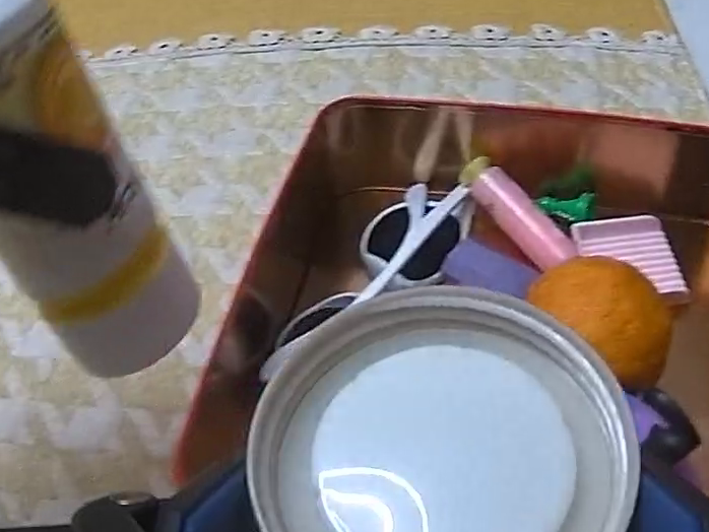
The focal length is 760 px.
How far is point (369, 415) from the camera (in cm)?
13.2
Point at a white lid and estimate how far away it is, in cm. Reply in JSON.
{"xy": [442, 449], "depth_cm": 12.9}
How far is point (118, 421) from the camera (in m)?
0.279
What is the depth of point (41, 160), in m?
0.135
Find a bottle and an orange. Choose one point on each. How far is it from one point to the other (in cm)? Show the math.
Bottle: at (115, 288), depth ≈ 17.8 cm
Orange: at (600, 297), depth ≈ 23.6 cm
Offset in the image plane ≈ 13.2 cm
Depth offset = 23.6 - 17.8 = 5.8 cm
Straight-line distance = √(offset in the image plane² + depth offset²) = √(13.2² + 5.8²) = 14.4 cm
